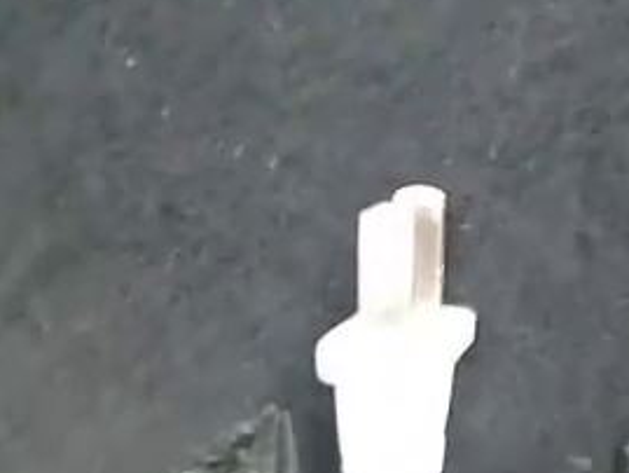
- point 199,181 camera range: 12.9 centimeters
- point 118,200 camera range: 12.8 centimeters
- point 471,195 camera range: 13.4 centimeters
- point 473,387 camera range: 14.0 centimeters
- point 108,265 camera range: 13.0 centimeters
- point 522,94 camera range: 13.1 centimeters
